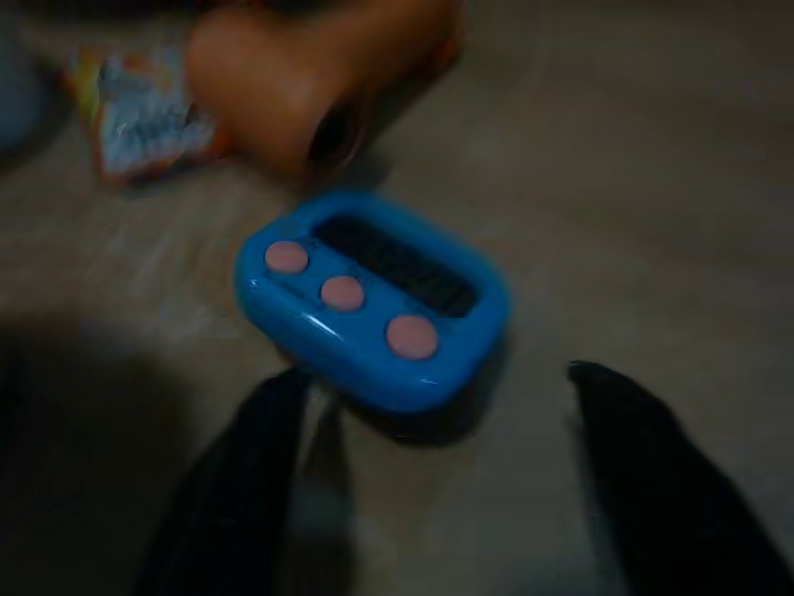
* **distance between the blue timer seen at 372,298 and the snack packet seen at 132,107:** 118 mm
